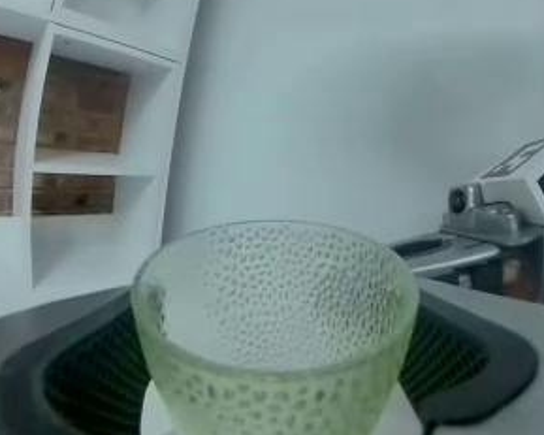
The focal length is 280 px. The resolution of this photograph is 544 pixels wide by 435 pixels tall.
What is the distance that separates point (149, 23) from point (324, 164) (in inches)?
23.50

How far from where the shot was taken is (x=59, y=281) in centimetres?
50.9

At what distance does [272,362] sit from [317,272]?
0.049m

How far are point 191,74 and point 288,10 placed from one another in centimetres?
39.1

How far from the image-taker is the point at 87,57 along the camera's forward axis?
1.661 ft

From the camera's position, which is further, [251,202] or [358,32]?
[251,202]

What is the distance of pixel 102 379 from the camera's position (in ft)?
0.241

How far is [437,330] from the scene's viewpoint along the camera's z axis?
7.6 cm

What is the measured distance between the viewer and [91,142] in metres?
0.721

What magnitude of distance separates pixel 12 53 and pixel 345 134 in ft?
2.700

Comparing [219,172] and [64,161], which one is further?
[219,172]

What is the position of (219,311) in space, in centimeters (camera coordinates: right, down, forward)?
(-2.2, 4.0, 11.9)

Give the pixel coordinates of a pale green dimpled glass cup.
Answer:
(275, 366)

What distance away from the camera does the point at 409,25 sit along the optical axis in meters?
0.424

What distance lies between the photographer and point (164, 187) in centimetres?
62.1

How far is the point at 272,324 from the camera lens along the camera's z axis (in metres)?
0.122

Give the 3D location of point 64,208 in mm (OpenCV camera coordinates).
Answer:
(-591, -2, 714)

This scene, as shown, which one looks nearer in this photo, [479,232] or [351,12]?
[479,232]
